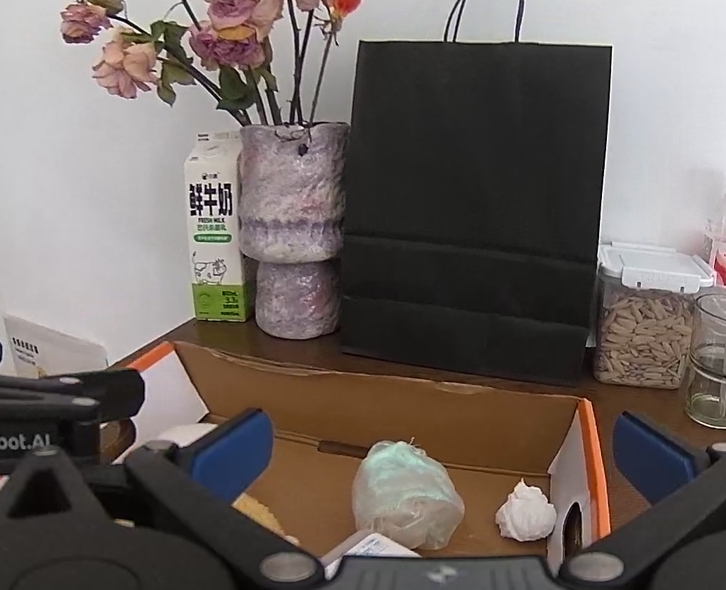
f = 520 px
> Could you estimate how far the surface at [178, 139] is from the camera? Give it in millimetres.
Close to 737 mm.
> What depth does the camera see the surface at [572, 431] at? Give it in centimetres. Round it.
That's 33 cm.
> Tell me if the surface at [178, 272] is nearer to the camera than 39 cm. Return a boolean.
False
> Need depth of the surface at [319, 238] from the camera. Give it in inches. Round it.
About 22 in.
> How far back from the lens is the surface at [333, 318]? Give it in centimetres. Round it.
I'd say 63 cm.
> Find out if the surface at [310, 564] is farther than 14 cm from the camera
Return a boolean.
False
